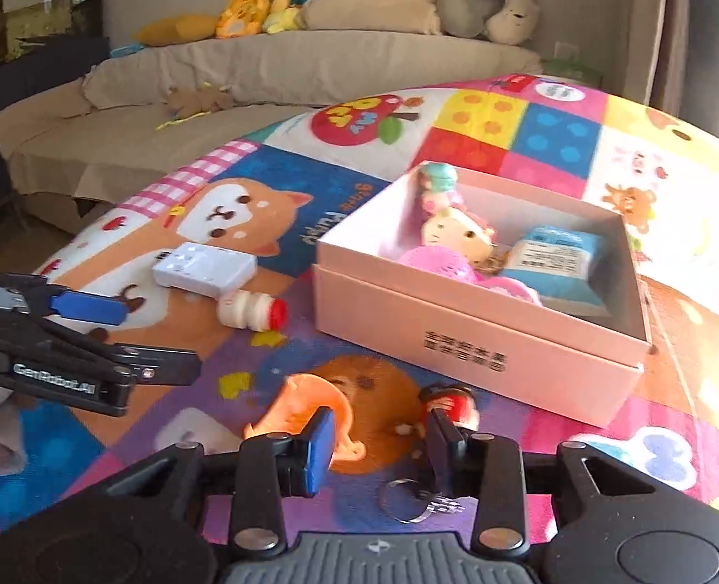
Q: How far does pixel (624, 412) lie from the point of view of this shot?
Options: 47 mm | 22 mm | 220 mm | 102 mm
A: 220 mm
Q: Identify the one closer to the camera: pixel (437, 432) or pixel (290, 84).
Options: pixel (437, 432) | pixel (290, 84)
A: pixel (437, 432)
Q: How much depth separates pixel (633, 175) from pixel (64, 183)?
Options: 1969 mm | 789 mm | 1246 mm
A: 789 mm
Q: If you measured straight from pixel (290, 84) to pixel (81, 251) with a ruler, what would you get?
Options: 708 mm | 1153 mm
A: 1153 mm
